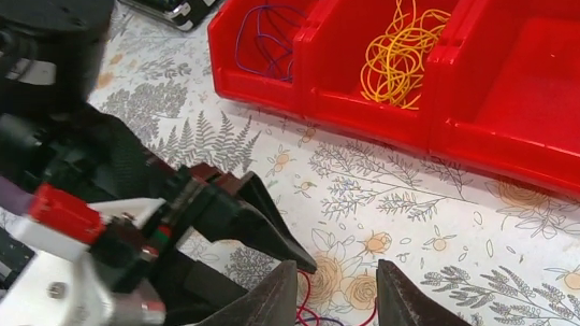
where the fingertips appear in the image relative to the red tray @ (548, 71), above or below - Below
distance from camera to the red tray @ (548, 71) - 33.2 cm
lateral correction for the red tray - Right 16.6 cm
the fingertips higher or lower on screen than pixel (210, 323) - Higher
